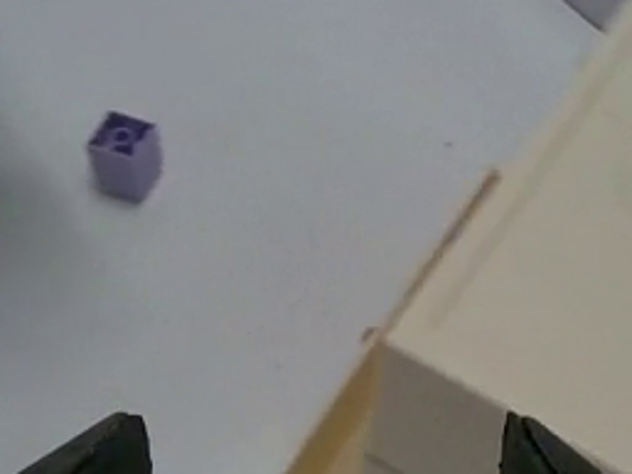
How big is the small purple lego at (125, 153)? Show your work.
Actual span ≈ 5.1 cm
Edges: (112, 196), (137, 119)
Span in the image = √((137 - 112)² + (196 - 119)²) = 81 px
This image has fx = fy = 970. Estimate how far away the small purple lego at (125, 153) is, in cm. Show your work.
Distance = focal length × actual span / span in the image = 970 × 5.1 / 81 = 61.1 cm
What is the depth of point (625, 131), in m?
0.337
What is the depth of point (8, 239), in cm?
58.2
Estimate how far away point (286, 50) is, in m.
0.682
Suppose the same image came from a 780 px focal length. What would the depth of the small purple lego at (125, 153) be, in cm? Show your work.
Distance = focal length × actual span / span in the image = 780 × 5.1 / 81 = 49.1 cm
